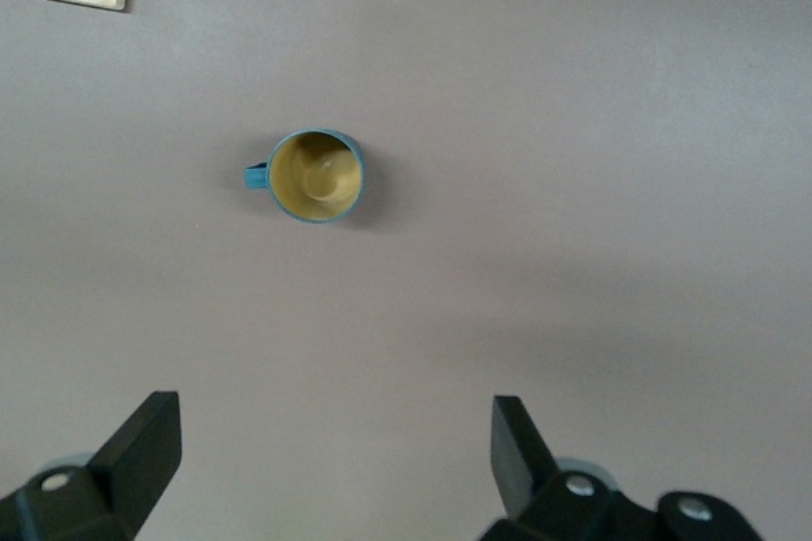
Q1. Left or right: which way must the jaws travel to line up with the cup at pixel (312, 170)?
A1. left

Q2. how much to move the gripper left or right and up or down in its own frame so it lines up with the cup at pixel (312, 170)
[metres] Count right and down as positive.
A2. [-0.051, -0.058]

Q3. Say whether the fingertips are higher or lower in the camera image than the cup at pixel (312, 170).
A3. lower

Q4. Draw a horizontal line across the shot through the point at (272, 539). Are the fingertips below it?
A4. no

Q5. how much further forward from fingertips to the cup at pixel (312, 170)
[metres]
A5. 0.399

